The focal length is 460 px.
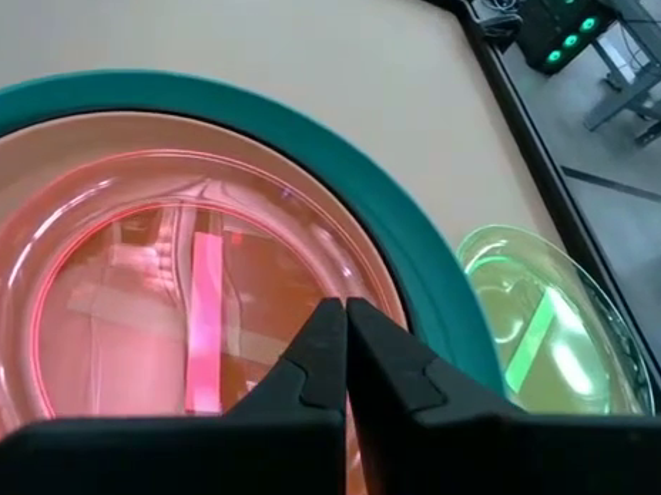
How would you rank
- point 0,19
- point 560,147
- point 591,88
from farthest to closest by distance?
1. point 591,88
2. point 560,147
3. point 0,19

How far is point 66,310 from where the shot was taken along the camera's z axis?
0.501ft

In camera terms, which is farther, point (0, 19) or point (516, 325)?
point (516, 325)

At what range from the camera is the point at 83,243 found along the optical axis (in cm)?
16.2

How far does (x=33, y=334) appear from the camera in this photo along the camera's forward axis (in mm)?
141

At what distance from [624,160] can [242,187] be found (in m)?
3.308

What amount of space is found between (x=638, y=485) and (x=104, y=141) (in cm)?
18.8

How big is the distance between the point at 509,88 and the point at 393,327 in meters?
0.449

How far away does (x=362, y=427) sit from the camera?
3.26 inches

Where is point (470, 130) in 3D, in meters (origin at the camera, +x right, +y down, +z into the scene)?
(0.122, -0.103, 0.417)

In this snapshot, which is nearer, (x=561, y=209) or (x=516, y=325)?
(x=516, y=325)

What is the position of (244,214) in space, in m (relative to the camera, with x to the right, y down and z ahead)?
(-0.038, -0.015, 0.199)

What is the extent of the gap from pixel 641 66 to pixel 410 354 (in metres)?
3.719

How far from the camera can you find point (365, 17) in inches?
17.00

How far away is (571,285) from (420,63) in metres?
0.234

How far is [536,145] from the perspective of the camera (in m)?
0.430

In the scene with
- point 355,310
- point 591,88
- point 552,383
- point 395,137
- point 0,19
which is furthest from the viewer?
point 591,88

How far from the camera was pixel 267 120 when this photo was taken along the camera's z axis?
231mm

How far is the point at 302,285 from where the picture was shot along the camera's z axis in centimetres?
20.4

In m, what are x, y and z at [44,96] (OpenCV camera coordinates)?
(-0.110, -0.059, 0.169)

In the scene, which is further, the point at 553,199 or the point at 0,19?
the point at 553,199

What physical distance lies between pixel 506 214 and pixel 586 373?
127mm

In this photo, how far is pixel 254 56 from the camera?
1.054 feet
